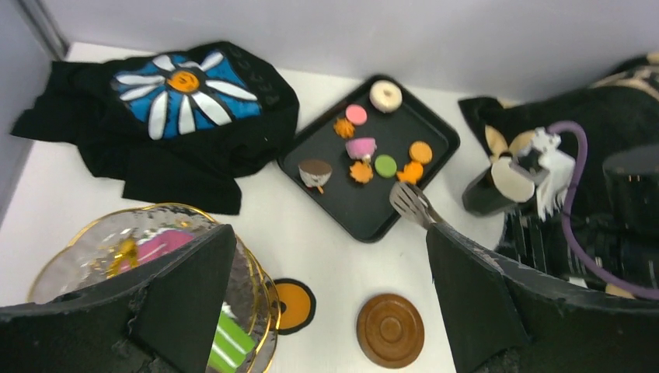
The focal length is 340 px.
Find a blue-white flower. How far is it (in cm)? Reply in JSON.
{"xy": [186, 96], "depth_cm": 51.4}
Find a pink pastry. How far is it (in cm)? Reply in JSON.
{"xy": [360, 147], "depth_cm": 60.9}
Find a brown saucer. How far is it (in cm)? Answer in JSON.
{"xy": [390, 322], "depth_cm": 52.5}
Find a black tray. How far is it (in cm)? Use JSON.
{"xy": [355, 202], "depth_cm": 60.8}
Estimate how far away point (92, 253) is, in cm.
26.1
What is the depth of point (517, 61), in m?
0.713
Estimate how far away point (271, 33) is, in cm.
61.7
